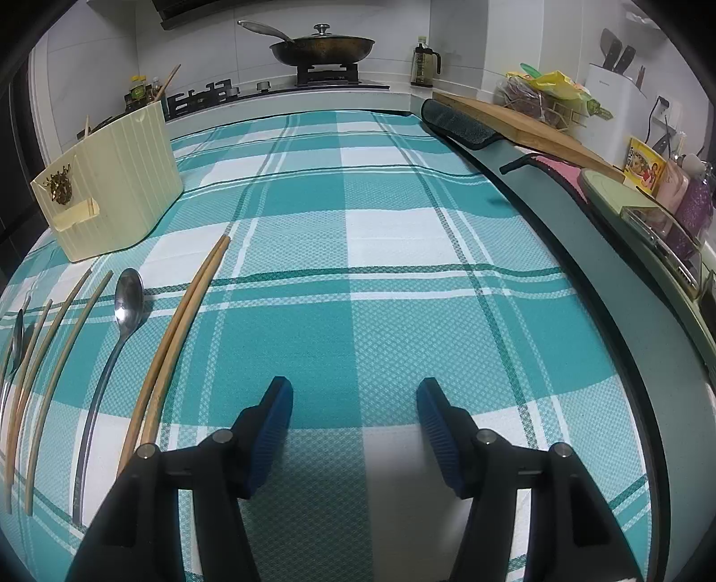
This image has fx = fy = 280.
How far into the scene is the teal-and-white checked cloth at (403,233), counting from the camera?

19.6 centimeters

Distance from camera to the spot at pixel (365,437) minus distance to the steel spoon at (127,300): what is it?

-2.7 centimeters

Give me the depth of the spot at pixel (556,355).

12.8 centimeters

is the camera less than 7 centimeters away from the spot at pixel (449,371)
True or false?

false

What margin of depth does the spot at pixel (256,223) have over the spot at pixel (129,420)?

10.4 centimeters

